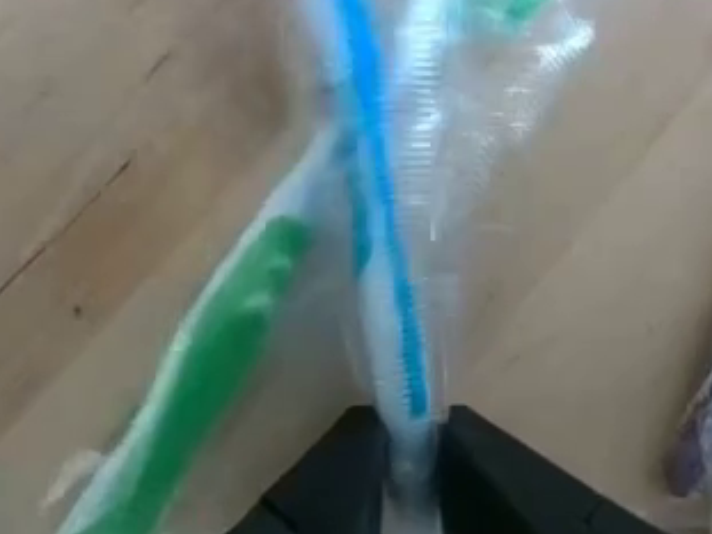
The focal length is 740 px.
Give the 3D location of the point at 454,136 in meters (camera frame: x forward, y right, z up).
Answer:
(0.111, 0.014, 0.019)

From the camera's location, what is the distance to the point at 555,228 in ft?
0.388

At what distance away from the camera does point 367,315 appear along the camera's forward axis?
0.350ft

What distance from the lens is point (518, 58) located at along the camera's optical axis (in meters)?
0.114

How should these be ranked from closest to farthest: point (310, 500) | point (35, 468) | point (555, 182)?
point (310, 500) < point (35, 468) < point (555, 182)

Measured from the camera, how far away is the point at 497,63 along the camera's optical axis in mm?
113

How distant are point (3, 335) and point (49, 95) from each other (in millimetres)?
30

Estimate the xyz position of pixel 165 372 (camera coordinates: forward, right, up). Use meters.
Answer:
(0.099, -0.025, -0.014)

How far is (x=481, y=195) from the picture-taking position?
0.373 feet

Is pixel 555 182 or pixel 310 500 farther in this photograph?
pixel 555 182

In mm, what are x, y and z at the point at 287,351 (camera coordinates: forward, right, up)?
(105, -10, -12)

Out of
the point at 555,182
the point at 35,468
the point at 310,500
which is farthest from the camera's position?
the point at 555,182

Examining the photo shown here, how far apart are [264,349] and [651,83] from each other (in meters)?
0.076

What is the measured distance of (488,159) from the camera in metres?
0.114

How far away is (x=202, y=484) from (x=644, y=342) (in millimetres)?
76

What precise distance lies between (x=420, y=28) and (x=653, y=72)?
1.64 inches

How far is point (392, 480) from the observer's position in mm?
108

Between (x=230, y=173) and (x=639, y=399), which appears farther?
(x=639, y=399)

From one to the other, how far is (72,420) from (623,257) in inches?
3.46

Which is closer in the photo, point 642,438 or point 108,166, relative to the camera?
point 108,166

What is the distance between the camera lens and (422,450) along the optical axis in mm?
110

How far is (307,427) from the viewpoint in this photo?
0.348ft
